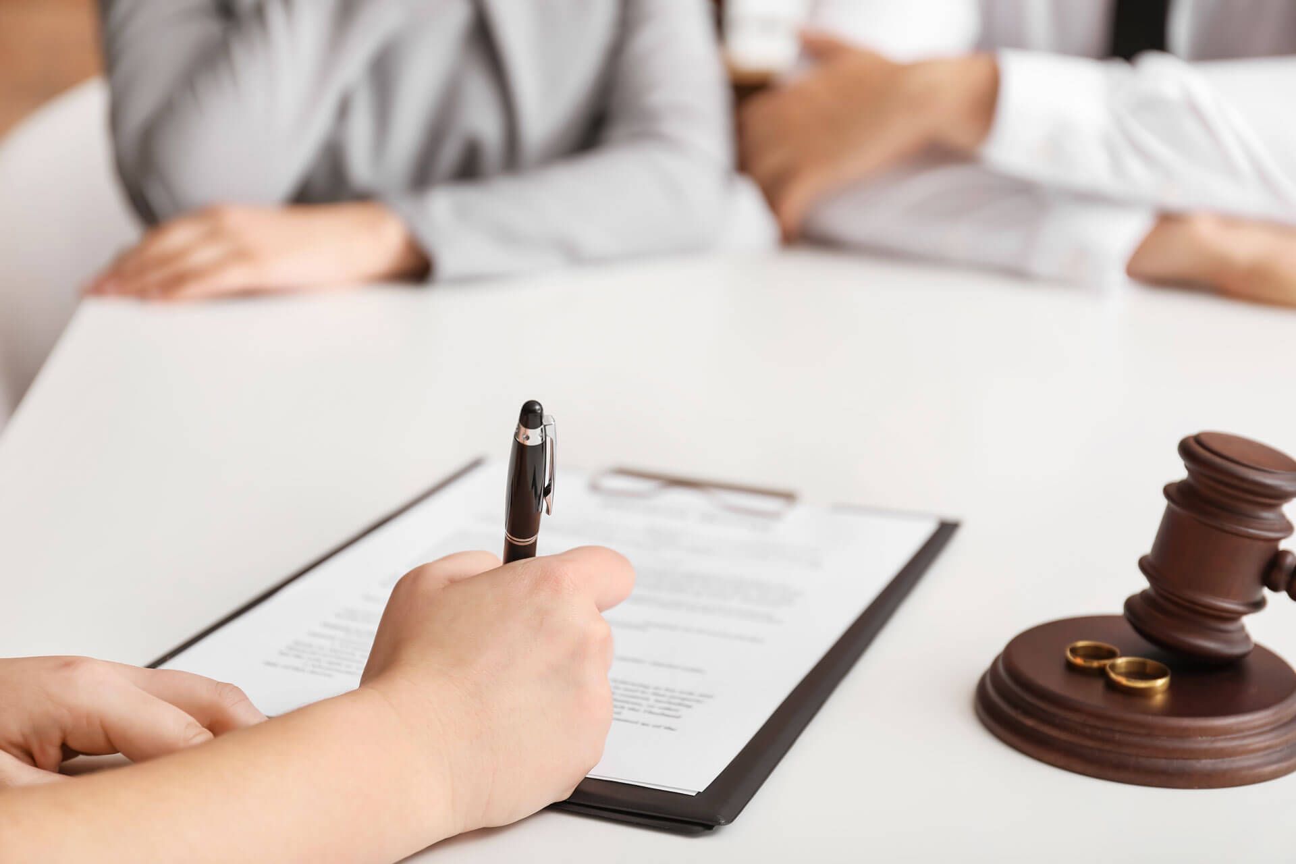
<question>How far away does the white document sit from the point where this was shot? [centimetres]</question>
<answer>71.3</answer>
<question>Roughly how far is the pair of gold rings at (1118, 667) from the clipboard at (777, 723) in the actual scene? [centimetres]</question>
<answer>11.9</answer>
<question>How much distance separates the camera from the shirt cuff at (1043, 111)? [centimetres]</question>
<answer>127.6</answer>
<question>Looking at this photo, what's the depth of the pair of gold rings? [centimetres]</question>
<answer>65.7</answer>
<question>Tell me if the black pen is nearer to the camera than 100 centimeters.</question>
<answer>yes</answer>
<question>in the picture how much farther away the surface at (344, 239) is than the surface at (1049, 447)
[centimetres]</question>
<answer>31.3</answer>
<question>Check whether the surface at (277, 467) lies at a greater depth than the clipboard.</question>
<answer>yes</answer>
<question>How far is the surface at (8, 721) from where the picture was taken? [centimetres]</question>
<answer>59.4</answer>
